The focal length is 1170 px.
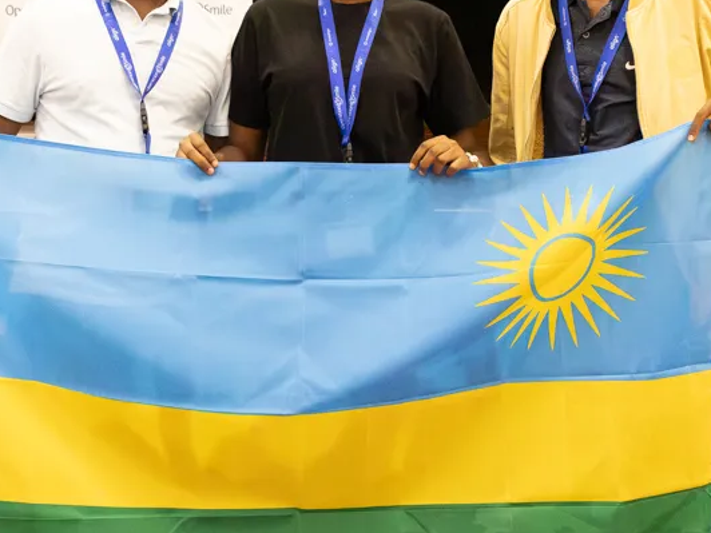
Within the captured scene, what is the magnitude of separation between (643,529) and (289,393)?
2.47ft

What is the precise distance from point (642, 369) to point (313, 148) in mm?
775

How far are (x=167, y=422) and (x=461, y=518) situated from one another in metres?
0.61

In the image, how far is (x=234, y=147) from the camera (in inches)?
93.9

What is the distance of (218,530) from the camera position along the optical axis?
7.47 ft

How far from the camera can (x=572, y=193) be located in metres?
2.25

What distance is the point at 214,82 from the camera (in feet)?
7.95

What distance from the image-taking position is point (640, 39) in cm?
227

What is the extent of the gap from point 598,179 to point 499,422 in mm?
507

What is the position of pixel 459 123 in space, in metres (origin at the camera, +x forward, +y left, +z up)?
(2.36, -0.21, 0.29)

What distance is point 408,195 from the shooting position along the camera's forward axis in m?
2.25

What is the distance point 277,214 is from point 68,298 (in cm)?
43

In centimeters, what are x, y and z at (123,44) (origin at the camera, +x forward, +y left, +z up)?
(233, 47, 45)

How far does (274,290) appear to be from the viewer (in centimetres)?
225

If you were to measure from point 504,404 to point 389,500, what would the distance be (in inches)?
11.6

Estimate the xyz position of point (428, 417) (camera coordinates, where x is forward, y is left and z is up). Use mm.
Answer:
(2279, -141, -293)

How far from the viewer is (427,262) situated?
7.42 ft

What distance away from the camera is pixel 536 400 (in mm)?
2289
